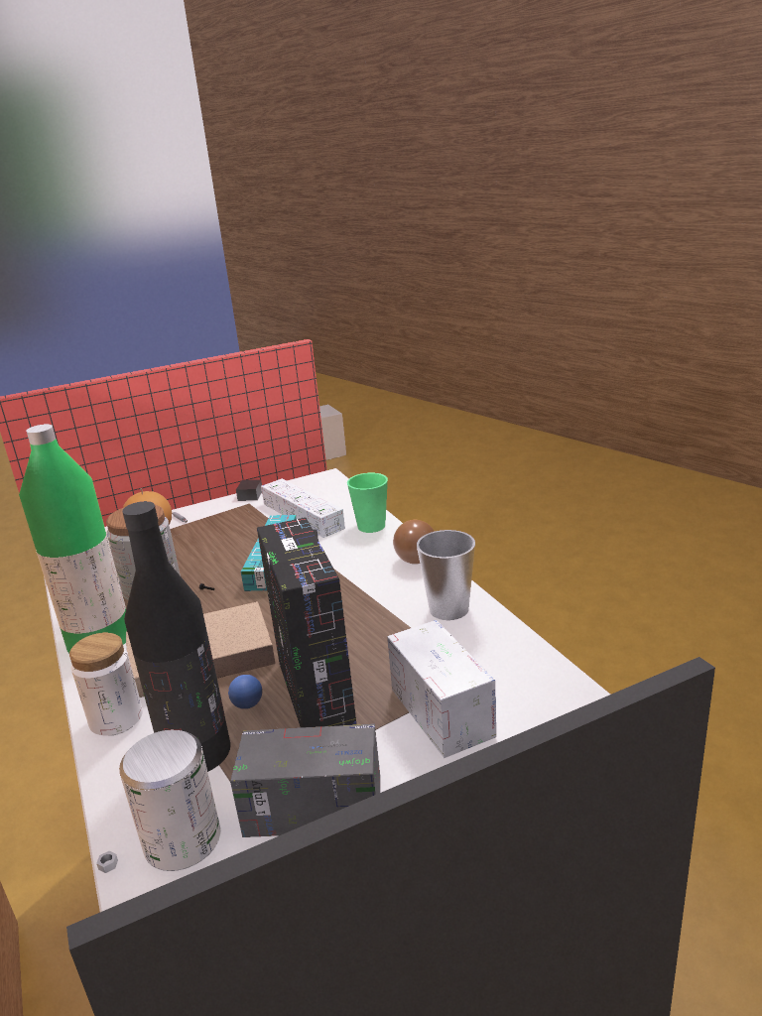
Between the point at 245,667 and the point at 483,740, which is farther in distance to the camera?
the point at 245,667

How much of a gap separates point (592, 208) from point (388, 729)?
3.093 m

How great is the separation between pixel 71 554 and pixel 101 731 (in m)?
0.228

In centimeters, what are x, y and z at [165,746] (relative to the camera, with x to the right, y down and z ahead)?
(-19.9, 22.0, 71.6)

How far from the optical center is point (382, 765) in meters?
0.824

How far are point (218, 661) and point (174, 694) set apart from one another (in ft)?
0.617

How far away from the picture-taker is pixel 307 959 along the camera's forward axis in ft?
2.105

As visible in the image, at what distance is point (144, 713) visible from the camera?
931 mm

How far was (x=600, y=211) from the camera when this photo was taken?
3362mm

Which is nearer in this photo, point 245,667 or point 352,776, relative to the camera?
point 352,776

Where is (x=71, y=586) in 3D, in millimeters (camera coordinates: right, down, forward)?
(-396, 101, 995)

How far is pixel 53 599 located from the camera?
3.338ft

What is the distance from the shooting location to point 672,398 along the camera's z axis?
340.8 centimetres

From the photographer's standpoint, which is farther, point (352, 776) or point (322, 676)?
point (322, 676)

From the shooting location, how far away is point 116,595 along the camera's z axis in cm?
104.3

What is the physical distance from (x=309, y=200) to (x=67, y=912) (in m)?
4.222

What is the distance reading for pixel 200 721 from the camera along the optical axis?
80.7 centimetres
